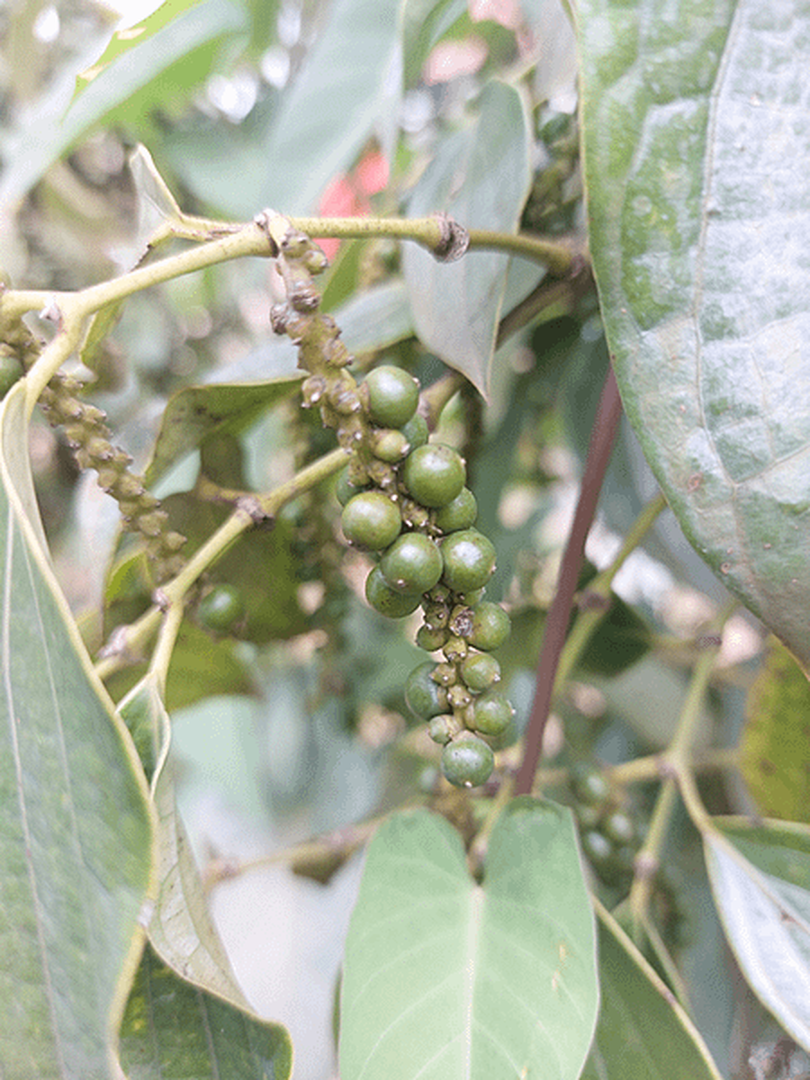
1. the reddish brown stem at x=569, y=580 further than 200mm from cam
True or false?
false
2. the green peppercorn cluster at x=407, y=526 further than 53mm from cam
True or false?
true
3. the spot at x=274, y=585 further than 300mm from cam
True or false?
false
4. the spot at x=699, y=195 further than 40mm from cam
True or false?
true
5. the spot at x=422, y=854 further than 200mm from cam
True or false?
false
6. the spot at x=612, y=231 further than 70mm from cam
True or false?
true
